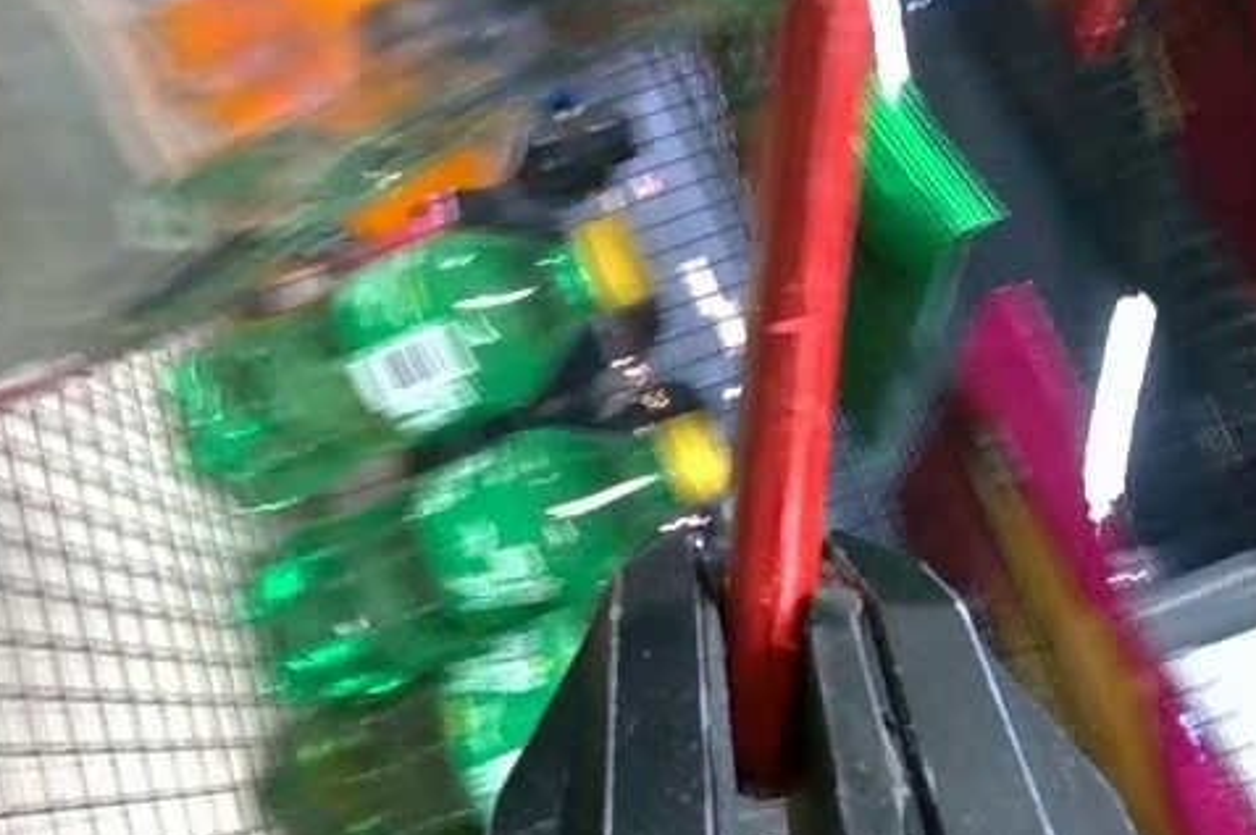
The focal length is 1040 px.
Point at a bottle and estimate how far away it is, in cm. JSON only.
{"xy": [377, 597], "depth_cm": 31.3}
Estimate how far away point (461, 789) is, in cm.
27.6
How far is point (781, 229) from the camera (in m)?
0.079
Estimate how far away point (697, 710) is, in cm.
6.9
